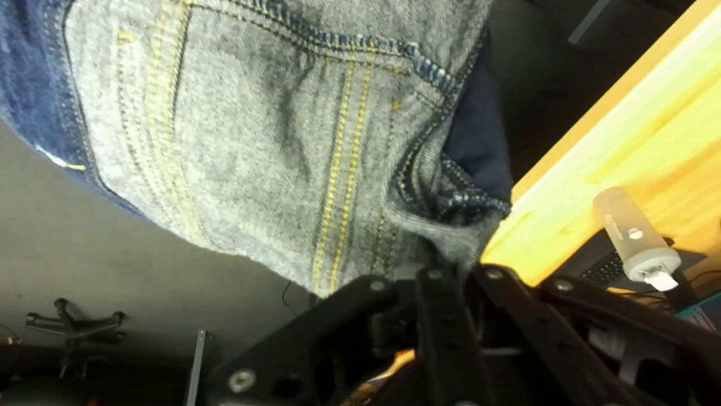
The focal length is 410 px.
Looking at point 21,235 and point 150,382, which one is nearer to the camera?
point 21,235

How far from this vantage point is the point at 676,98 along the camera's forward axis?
0.72m

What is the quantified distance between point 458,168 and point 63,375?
4.39 metres

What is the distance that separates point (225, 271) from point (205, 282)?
7.60 inches

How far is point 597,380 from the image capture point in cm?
7.6

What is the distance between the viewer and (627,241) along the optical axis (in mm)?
778

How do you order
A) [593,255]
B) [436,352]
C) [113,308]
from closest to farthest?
[436,352] → [593,255] → [113,308]

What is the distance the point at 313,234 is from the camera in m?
0.19

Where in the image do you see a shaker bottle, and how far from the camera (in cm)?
(628, 225), 79.3 cm

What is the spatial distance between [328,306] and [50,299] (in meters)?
3.40

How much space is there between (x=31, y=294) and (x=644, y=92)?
3.35 m

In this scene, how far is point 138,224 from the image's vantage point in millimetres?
2201

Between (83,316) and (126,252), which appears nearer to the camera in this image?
(126,252)

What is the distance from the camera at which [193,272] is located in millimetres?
2605

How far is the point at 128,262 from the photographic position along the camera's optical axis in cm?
247.7

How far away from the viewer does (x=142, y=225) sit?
2203 mm

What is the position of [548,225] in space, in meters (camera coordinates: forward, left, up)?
(0.968, -0.435, -0.050)

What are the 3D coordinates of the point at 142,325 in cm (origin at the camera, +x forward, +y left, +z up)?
(312.6, 166.0, -92.0)
